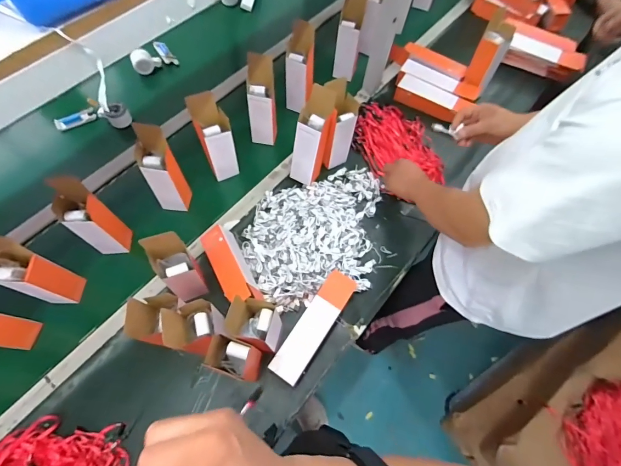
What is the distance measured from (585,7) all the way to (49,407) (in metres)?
2.111

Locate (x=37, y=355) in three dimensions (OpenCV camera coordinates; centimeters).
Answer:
(-65.4, 29.2, 80.8)

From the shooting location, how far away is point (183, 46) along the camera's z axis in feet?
3.909

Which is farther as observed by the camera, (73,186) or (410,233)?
(410,233)

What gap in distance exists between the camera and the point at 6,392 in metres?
0.788

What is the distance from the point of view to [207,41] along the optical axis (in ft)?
4.089

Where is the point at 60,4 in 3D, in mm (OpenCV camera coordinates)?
(-247, -226, 333)

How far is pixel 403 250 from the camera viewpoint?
0.867 metres

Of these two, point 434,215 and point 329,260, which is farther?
point 329,260

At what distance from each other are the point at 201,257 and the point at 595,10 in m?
1.671

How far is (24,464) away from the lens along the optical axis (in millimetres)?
620

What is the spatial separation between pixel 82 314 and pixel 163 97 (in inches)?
29.01

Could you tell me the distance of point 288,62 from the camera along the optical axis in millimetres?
907

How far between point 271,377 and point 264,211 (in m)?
0.397

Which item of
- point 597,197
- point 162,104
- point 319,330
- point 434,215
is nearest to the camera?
point 597,197

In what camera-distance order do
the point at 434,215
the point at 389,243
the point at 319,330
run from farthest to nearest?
the point at 389,243 → the point at 319,330 → the point at 434,215

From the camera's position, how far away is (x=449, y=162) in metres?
1.023

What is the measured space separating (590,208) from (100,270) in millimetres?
1009

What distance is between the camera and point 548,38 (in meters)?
1.123

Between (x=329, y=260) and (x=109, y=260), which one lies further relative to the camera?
(x=109, y=260)

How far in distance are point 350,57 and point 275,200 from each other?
1.706 ft

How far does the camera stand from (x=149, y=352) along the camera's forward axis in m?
0.728

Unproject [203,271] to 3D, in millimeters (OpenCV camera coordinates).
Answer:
(-253, 91, 801)
